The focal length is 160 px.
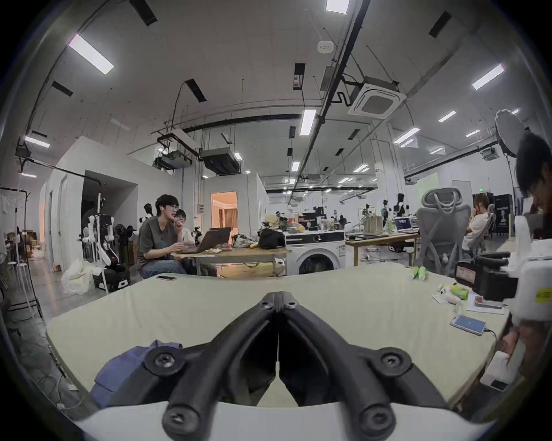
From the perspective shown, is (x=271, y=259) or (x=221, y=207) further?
(x=221, y=207)

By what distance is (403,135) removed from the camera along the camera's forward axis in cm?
362.5

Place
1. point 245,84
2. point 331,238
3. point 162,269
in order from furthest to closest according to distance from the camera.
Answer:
1. point 245,84
2. point 331,238
3. point 162,269

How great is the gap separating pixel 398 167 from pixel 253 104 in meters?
6.156

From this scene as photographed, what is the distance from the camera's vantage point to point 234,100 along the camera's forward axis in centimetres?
445.7

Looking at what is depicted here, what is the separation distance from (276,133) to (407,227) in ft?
22.291

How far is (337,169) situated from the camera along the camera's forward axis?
850.3 cm

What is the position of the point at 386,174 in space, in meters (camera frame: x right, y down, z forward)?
(4.492, -1.916, 5.536)

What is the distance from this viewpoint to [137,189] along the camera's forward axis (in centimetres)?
362.6

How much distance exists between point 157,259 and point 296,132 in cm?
746.0

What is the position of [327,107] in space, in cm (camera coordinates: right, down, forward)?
(123.2, -272.3, 320.4)

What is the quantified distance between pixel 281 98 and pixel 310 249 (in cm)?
541.2

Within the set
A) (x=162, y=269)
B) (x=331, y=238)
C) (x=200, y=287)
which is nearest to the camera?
(x=200, y=287)

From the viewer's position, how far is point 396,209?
141.14 inches

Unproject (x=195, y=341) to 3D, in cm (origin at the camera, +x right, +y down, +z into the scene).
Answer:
(-26.2, 39.1, 39.3)

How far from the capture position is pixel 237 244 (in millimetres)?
1553

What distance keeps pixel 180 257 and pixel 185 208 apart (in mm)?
5264

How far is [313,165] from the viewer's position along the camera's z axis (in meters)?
8.849

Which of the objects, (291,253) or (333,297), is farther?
(291,253)

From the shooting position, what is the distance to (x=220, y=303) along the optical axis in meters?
0.703

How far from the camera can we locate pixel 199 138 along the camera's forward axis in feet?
17.621

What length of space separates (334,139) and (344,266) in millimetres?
7886

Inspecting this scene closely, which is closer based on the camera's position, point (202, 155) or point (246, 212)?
point (202, 155)
